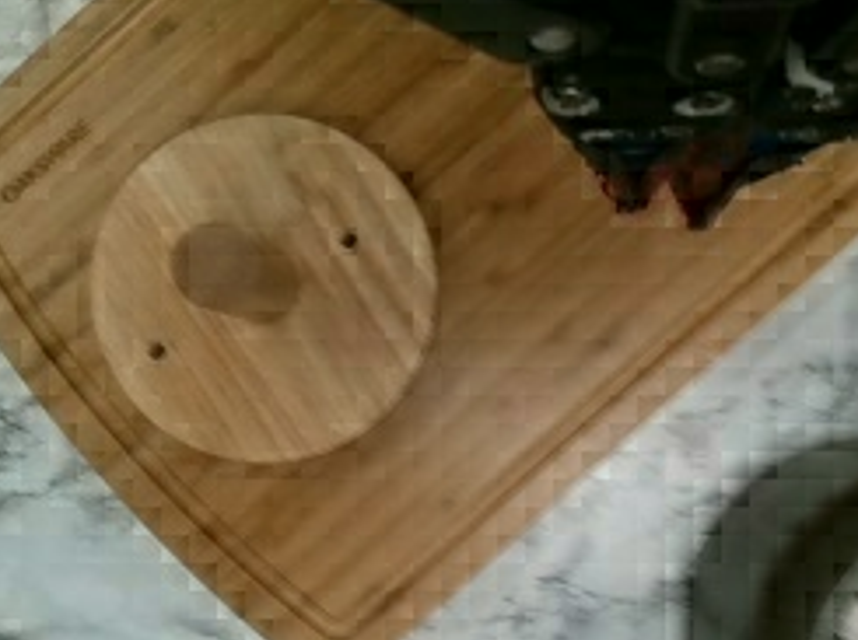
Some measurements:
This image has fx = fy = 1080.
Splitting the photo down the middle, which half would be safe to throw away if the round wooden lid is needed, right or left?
Right.

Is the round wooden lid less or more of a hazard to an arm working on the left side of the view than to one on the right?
More.

